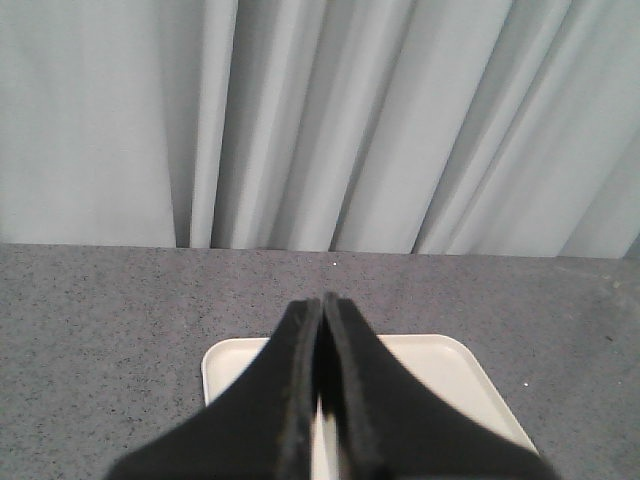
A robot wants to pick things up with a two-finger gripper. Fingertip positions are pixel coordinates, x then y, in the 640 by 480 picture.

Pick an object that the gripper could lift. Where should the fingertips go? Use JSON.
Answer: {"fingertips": [[199, 351], [223, 366]]}

